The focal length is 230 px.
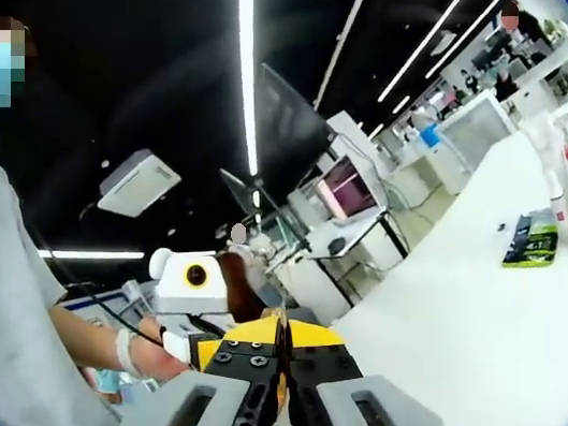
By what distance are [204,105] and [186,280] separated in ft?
8.844

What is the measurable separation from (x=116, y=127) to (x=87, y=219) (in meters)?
1.644

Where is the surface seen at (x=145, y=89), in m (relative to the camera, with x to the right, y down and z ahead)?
(-1.336, -1.206, 1.663)

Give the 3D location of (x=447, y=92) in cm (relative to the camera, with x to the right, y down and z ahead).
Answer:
(400.7, -296.0, 391.8)

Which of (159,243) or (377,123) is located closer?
(159,243)

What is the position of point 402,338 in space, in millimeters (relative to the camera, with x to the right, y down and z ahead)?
(205, 216, 310)

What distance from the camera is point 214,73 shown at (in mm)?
2030

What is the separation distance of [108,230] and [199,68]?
2955mm

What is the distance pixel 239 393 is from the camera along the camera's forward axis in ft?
0.157

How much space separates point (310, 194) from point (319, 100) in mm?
2726

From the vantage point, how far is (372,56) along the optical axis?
318.7cm

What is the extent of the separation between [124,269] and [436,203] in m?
6.142

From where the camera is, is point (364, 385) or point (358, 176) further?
point (358, 176)

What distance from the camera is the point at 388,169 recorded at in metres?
3.712

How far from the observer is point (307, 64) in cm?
277.5

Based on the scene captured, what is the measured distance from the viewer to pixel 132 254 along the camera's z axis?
3799mm

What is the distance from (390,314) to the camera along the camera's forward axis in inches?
15.93

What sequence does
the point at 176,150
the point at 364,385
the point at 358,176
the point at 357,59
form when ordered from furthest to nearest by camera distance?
the point at 357,59 > the point at 176,150 > the point at 358,176 > the point at 364,385

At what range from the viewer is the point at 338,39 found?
2387mm

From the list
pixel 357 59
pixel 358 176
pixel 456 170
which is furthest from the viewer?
pixel 357 59

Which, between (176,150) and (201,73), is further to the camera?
(176,150)

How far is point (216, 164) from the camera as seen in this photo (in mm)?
3628

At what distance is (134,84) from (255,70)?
1.285 meters
